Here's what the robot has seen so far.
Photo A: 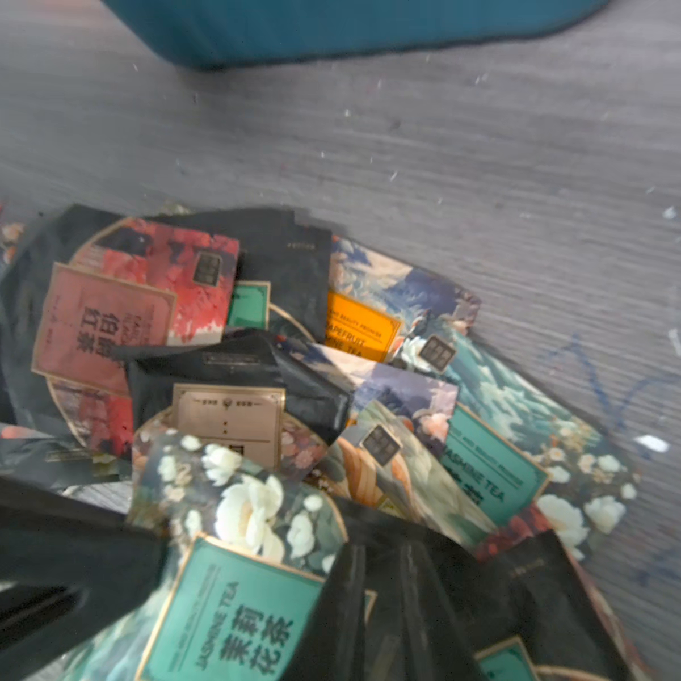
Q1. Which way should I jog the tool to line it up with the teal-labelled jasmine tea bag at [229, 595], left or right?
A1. left

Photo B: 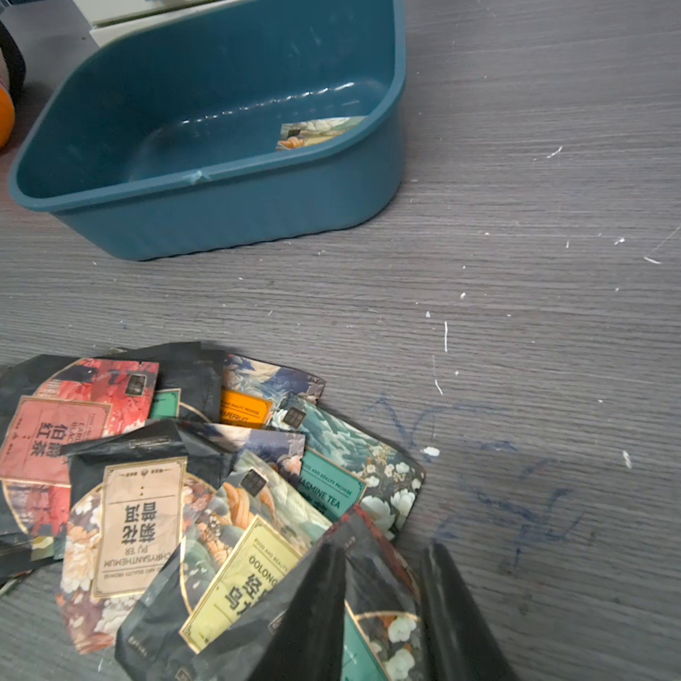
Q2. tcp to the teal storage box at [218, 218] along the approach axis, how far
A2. about 166 millimetres

